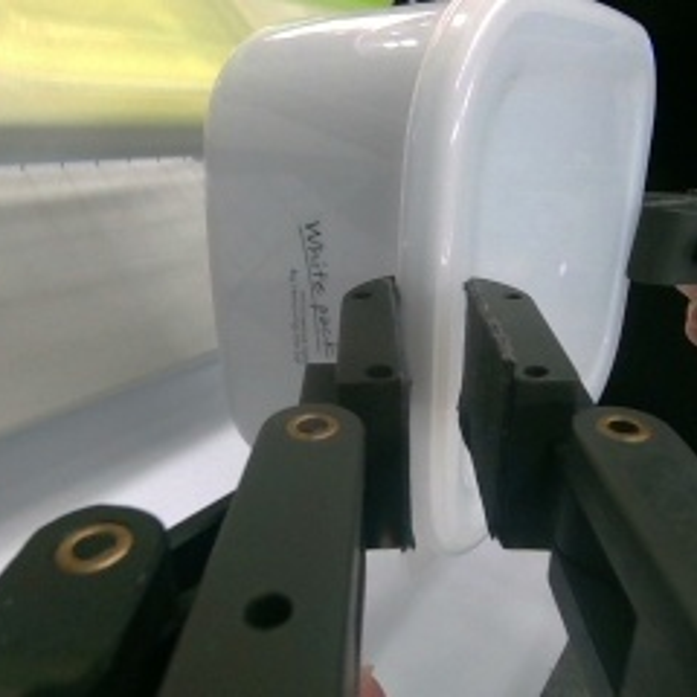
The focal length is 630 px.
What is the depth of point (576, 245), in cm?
18.8
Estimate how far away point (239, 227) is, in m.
0.172
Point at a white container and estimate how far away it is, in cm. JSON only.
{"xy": [428, 129], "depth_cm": 11.4}
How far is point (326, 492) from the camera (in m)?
0.064
